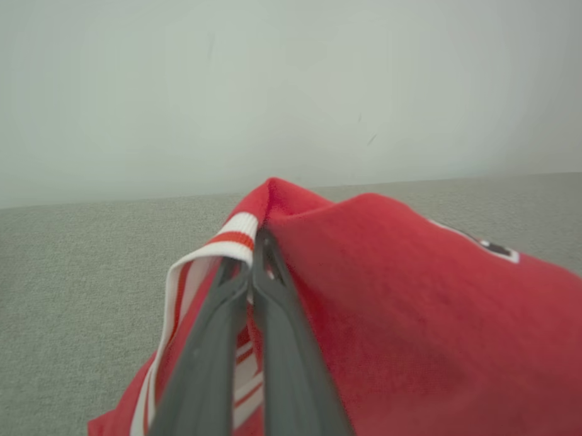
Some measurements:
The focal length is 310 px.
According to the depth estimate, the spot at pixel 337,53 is 42.8 cm from the camera.
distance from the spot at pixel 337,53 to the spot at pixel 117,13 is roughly 28.3 cm
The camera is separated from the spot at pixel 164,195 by 45.5 cm.
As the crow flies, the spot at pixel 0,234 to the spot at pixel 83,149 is 18.2 cm.
